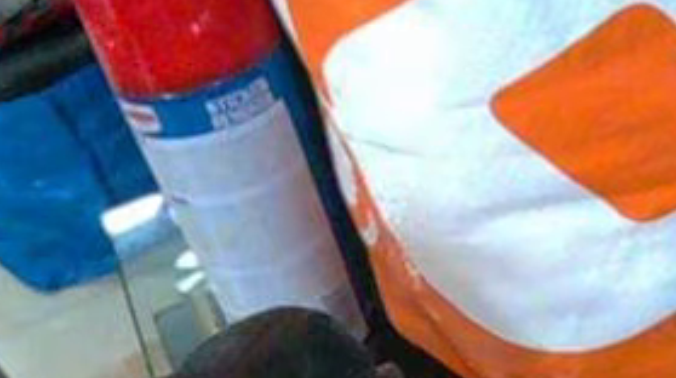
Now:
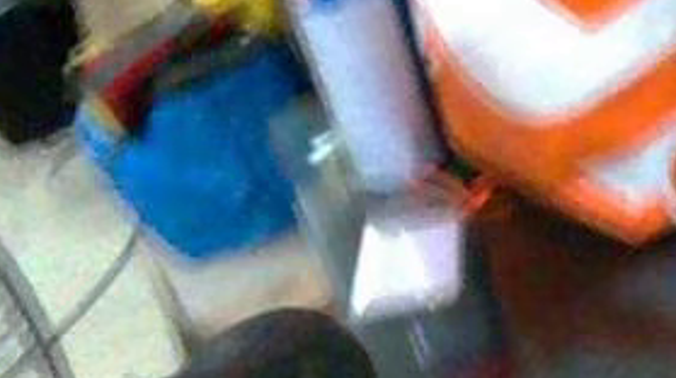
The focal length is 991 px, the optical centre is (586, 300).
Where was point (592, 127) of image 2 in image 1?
[635, 363]
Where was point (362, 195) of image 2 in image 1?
hidden
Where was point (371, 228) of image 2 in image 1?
out of view
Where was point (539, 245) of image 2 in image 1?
out of view
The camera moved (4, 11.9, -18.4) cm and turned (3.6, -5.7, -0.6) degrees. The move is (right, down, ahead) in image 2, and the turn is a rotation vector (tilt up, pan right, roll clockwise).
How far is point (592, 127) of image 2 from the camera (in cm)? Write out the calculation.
In image 1: (635, 363)
Lens distortion: small
Corrected for the turn = (635, 363) rotated by (-3.6, 5.7, 0.6) degrees = (734, 428)
Parallax in y = 428 - 127 = 301 px
Pixels from centre = 428 - 300 = 128 px
Depth = (focal length * move down - pixels from centre * move ahead) / parallax = (991 * 11.9 - 128 * (-18.4)) / 301 = (11792.9 - (-2355.2)) / 301 = 14148.1 / 301 = 47.0 cm
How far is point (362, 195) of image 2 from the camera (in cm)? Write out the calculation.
In image 1: hidden, so can't triangulate
Estimated depth ≈ 60.1 cm
